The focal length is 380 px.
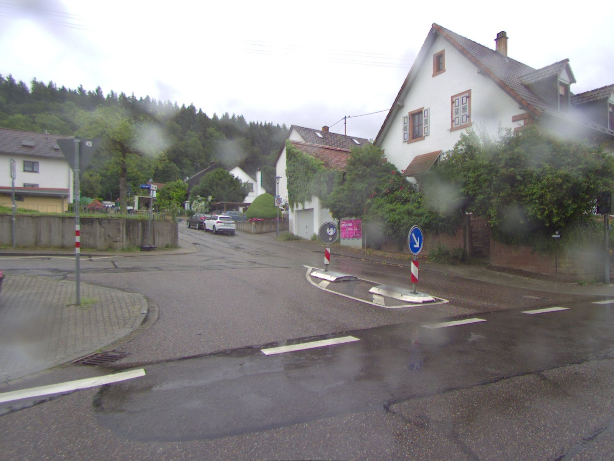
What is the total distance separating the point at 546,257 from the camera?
1344 cm

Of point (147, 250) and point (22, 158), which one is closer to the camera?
point (147, 250)

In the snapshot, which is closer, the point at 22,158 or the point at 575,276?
the point at 575,276

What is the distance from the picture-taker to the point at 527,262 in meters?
14.0

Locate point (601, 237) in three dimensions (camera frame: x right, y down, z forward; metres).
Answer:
(10.23, 0.25, 13.09)

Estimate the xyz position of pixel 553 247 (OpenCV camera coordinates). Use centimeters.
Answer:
(862, 57, 1319)

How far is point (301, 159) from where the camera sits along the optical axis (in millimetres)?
26656

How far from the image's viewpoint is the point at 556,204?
1219cm

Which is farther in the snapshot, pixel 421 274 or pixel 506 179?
pixel 506 179

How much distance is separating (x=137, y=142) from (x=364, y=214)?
13.3 metres

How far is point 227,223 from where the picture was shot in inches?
1223

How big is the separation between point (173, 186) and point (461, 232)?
54274 millimetres

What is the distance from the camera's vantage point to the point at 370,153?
20.8 meters

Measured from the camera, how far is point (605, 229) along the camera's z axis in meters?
14.3

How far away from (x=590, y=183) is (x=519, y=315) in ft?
16.9

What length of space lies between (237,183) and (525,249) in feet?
135

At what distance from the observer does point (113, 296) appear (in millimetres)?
7131

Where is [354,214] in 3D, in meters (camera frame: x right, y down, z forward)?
(2.70, -0.87, 21.49)

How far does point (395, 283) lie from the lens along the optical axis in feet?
29.5

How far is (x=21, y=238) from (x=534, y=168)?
18484 millimetres

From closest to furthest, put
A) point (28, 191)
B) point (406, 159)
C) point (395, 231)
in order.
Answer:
point (395, 231) < point (406, 159) < point (28, 191)

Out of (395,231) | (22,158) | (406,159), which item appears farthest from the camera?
(22,158)

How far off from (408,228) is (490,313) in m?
8.46
